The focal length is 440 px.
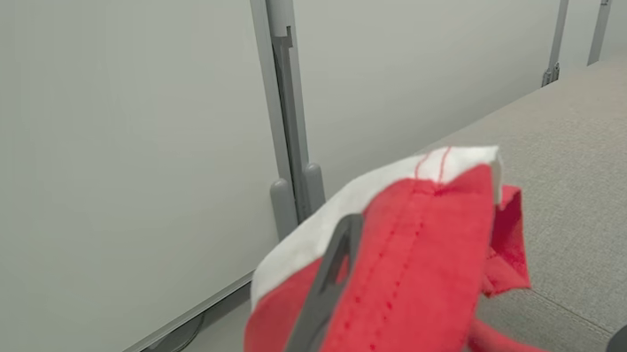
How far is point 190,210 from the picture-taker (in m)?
0.735

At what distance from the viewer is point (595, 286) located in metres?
0.359

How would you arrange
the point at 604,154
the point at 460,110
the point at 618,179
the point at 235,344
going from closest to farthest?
the point at 618,179, the point at 604,154, the point at 235,344, the point at 460,110

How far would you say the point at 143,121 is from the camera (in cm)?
64.3

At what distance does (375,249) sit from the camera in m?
0.073

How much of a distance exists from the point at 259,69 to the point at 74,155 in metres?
0.293

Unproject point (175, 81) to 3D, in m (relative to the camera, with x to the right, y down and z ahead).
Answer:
(-0.190, -0.132, 0.655)

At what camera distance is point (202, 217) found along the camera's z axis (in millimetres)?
753

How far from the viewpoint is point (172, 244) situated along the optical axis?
731 mm

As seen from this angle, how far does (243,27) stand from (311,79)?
0.158 m

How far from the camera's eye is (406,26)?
92.2cm

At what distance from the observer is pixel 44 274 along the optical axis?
62.2cm

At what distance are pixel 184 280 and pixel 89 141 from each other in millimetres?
284

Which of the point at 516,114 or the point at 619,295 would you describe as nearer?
the point at 619,295

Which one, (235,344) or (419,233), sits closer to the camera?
(419,233)

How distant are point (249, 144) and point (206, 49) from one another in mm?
171

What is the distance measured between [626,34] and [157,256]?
1.446m

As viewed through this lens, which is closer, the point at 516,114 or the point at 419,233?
the point at 419,233

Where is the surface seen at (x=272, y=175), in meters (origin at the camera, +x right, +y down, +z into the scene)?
(-0.072, 0.000, 0.822)

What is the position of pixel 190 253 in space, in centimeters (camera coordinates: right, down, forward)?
(-20.1, 13.1, 76.2)

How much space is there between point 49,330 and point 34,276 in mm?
91

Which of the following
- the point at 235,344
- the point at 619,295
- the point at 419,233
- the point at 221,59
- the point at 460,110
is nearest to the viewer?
the point at 419,233

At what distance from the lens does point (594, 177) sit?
481mm
